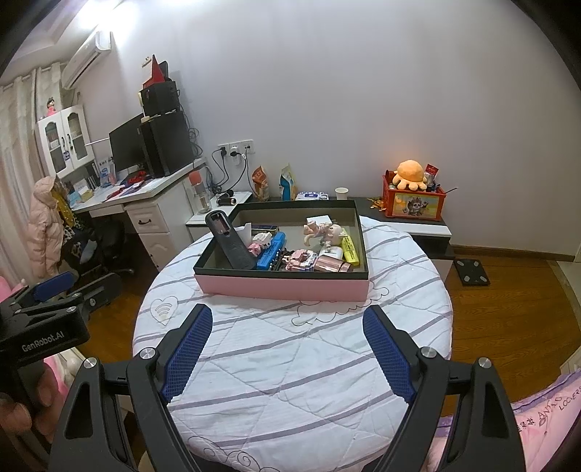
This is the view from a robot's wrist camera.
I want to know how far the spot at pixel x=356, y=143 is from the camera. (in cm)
111.7
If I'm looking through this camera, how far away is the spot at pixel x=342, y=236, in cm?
40.0
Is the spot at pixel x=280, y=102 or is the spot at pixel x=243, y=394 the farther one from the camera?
spot at pixel x=280, y=102
